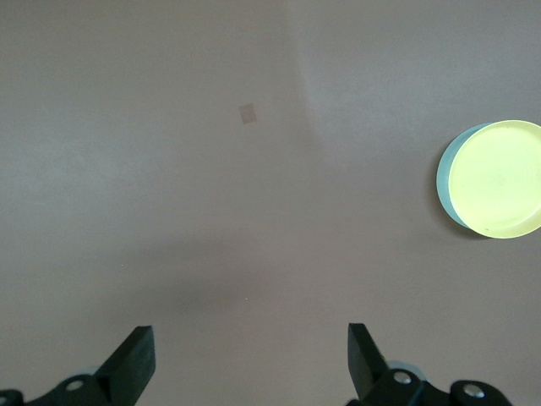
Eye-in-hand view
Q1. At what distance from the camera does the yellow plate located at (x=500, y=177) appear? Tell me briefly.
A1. Close to 0.534 m.

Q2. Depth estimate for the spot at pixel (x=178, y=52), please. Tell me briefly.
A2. It's roughly 0.532 m from the lens.

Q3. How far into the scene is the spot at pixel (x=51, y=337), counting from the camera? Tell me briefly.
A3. Approximately 0.601 m.

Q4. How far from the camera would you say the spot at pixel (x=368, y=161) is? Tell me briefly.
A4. Maybe 0.546 m.

